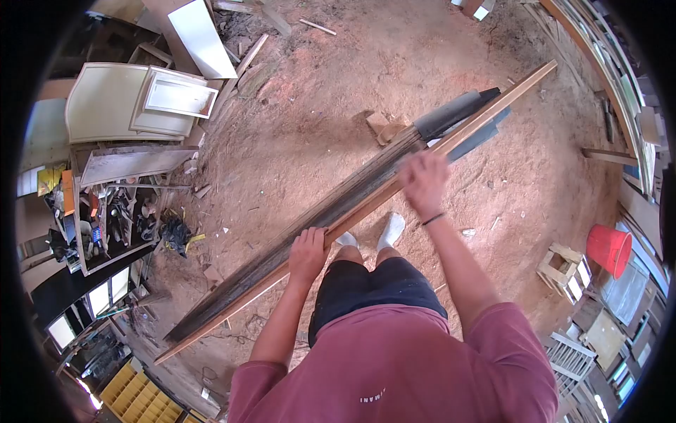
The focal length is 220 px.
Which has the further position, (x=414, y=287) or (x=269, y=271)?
(x=269, y=271)

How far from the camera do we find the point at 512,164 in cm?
116.8

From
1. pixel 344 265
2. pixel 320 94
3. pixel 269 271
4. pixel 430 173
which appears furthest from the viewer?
pixel 320 94

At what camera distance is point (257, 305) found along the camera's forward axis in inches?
60.49

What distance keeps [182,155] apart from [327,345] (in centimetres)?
142.4

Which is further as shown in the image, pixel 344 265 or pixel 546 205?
pixel 546 205

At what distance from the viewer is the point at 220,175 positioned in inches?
52.01

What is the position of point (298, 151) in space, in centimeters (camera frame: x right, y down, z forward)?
(-29.5, -40.8, 127.4)

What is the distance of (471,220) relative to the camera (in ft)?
4.243

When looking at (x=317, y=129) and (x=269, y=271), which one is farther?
(x=317, y=129)

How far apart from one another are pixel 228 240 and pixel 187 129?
2.982ft

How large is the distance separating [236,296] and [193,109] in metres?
1.295

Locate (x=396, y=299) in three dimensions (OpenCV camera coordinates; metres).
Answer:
(0.138, 0.225, 0.563)

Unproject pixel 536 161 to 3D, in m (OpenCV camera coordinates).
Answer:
(1.457, -0.435, 1.141)

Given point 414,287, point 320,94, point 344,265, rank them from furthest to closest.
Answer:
1. point 320,94
2. point 344,265
3. point 414,287

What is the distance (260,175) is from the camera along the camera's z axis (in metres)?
1.324

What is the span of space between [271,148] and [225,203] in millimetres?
516

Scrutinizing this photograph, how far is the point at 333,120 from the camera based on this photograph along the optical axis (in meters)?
1.216

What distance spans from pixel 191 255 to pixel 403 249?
171.4cm

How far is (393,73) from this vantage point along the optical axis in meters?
1.105

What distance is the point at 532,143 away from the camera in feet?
3.631

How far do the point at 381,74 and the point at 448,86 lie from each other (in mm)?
443

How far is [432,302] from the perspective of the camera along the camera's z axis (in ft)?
1.862
